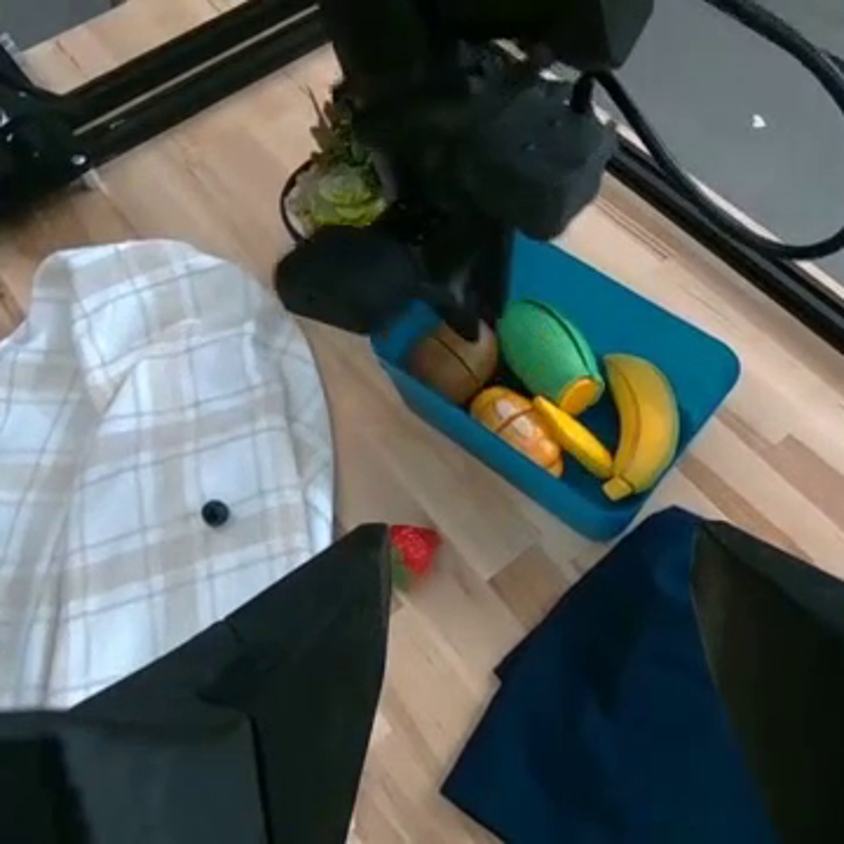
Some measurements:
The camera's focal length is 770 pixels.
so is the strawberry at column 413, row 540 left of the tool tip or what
Yes.
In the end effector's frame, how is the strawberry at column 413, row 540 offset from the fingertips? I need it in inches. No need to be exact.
In the end effector's frame, the offset from the fingertips to the strawberry at column 413, row 540 is 2 in left, 6 in down and 11 in forward.
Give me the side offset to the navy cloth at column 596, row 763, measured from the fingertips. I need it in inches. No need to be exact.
From here, 2 in right.
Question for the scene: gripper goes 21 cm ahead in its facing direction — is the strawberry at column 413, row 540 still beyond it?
Yes.
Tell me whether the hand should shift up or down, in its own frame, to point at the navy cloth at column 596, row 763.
In the gripper's own frame, pointing straight at the navy cloth at column 596, row 763 requires the gripper to move down.
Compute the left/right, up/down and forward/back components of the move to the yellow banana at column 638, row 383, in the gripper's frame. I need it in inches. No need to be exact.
Move 3 in right, 3 in down and 14 in forward.
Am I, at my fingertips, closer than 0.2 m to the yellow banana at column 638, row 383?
No.
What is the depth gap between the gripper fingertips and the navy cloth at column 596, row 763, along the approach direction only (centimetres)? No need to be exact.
20 cm from the fingertips.
